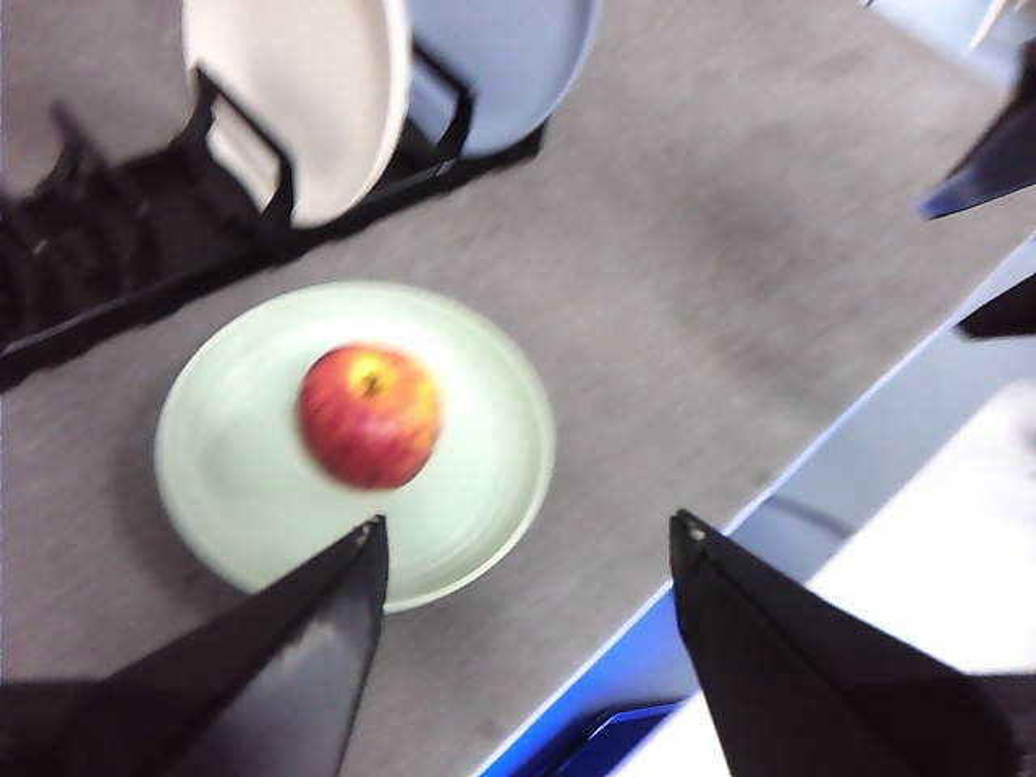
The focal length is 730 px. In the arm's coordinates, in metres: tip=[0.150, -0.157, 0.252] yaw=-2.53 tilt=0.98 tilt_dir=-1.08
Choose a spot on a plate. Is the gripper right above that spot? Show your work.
Plate: at (225, 484)
Where the gripper would land: (439, 763)
Error right in the picture ~ -0.118 m
Error up in the picture ~ 0.127 m
Picture right, in the arm's axes = (cos(yaw), sin(yaw)) = (cos(-2.53), sin(-2.53)) = (-0.819, -0.574)
Picture up, in the arm's axes = (-sin(yaw), cos(yaw)) = (0.574, -0.819)
Move = error right * picture right + error up * picture up = -0.118 * (-0.819, -0.574) + 0.127 * (0.574, -0.819) = (0.170, -0.036) m
Goal = tip + move = (0.150, -0.157) + (0.170, -0.036) = (0.320, -0.193) m
Distance to move = sqrt(0.170**2 + (-0.036)**2) = 0.174 m
Lined up (within 0.02 m)? 0.174 >= 0.02, so no
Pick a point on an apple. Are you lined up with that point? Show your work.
Apple: at (369, 416)
Where the gripper would land: (439, 763)
Error right in the picture ~ -0.046 m
Error up in the picture ~ 0.137 m
Picture right, in the arm's axes = (cos(yaw), sin(yaw)) = (cos(-2.53), sin(-2.53)) = (-0.819, -0.574)
Picture up, in the arm's axes = (-sin(yaw), cos(yaw)) = (0.574, -0.819)
Move = error right * picture right + error up * picture up = -0.046 * (-0.819, -0.574) + 0.137 * (0.574, -0.819) = (0.116, -0.086) m
Goal = tip + move = (0.150, -0.157) + (0.116, -0.086) = (0.266, -0.243) m
Distance to move = sqrt(0.116**2 + (-0.086)**2) = 0.144 m
Lined up (within 0.02 m)? 0.144 >= 0.02, so no
